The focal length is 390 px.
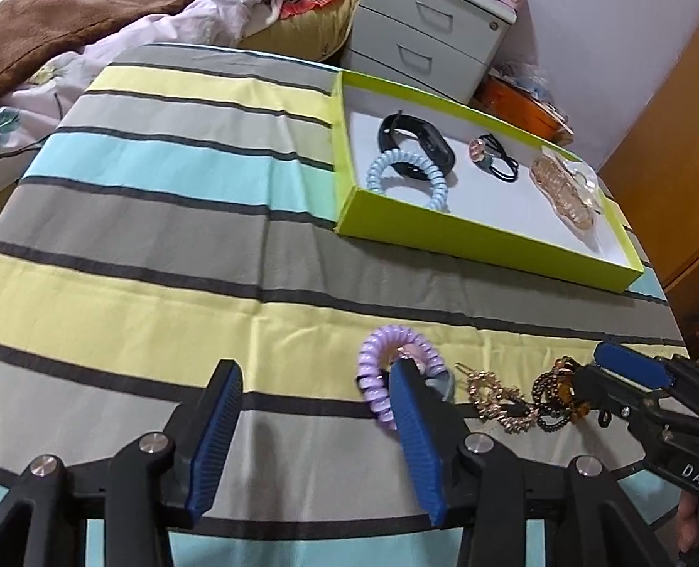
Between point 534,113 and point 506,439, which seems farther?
point 534,113

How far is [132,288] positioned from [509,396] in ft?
0.636

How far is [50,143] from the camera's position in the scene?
0.179 m

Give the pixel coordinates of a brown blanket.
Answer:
(5,7)

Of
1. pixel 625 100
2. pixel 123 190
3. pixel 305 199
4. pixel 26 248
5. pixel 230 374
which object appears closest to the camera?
pixel 230 374

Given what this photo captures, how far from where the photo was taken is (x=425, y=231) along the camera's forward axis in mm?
211

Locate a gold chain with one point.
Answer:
[492, 396]

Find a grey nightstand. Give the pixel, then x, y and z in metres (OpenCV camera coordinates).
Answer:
(433,26), at (0.233, -0.662, 0.826)

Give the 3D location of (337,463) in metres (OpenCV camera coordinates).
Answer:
(-0.004, 0.073, 0.144)

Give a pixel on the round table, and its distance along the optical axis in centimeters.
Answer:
[131,289], 15.3 centimeters

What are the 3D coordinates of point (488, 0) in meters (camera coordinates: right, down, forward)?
(0.399, -0.754, 0.788)

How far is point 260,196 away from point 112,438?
147mm

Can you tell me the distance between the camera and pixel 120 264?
15.7 cm

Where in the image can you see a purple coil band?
(380, 360)

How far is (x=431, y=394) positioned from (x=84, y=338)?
136mm

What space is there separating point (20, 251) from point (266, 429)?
0.147 m

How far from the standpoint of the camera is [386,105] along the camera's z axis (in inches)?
11.66

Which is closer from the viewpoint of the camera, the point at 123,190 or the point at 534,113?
the point at 123,190

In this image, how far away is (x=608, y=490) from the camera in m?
0.060

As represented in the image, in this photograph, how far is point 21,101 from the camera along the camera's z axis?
268mm

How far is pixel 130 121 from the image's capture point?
211 mm

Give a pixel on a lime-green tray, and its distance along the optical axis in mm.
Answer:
(483, 239), 218 mm

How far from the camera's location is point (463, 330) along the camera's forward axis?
0.205m
